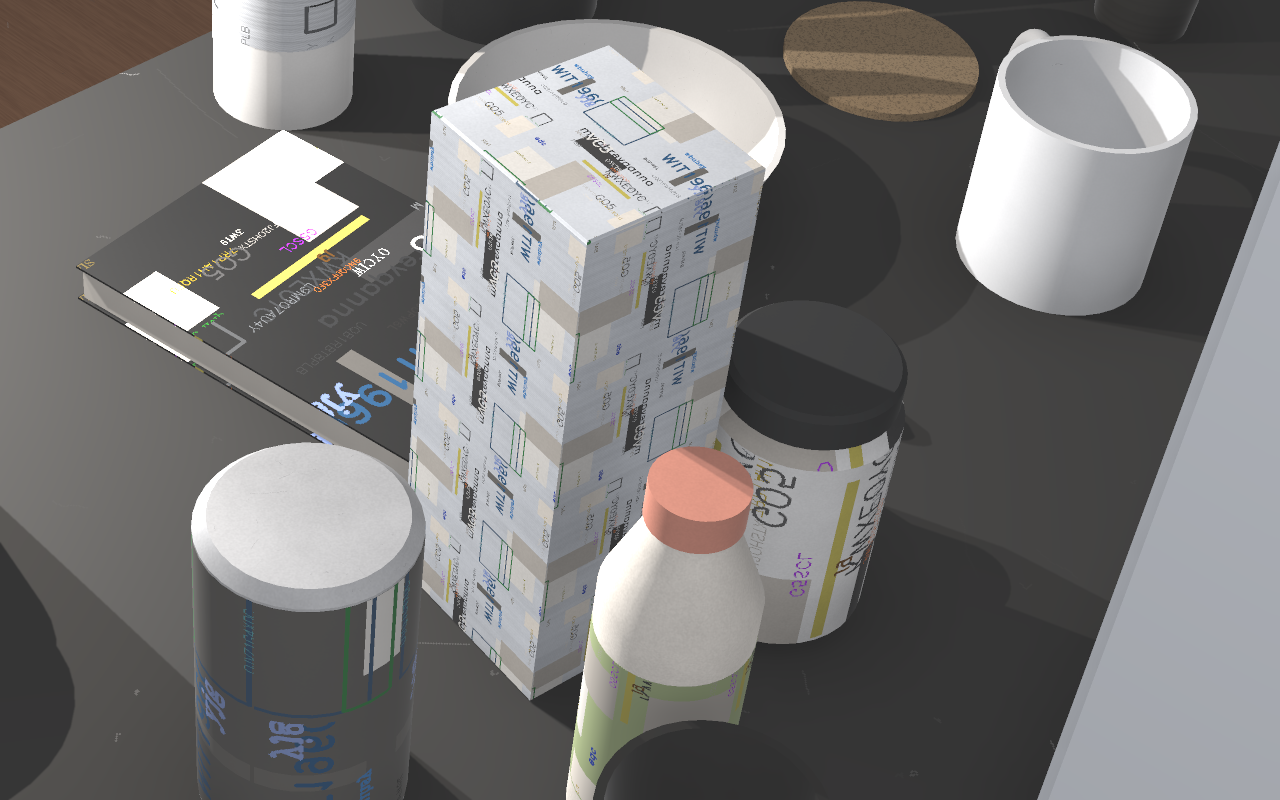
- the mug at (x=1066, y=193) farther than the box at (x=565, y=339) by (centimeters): 24.8
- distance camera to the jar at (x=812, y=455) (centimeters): 74.1
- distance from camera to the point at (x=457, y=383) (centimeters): 73.0
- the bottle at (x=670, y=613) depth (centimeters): 65.9
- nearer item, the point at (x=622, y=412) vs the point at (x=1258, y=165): point at (x=622, y=412)
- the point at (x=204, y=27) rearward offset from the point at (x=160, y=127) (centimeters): 117.7
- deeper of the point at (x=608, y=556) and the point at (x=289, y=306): point at (x=289, y=306)
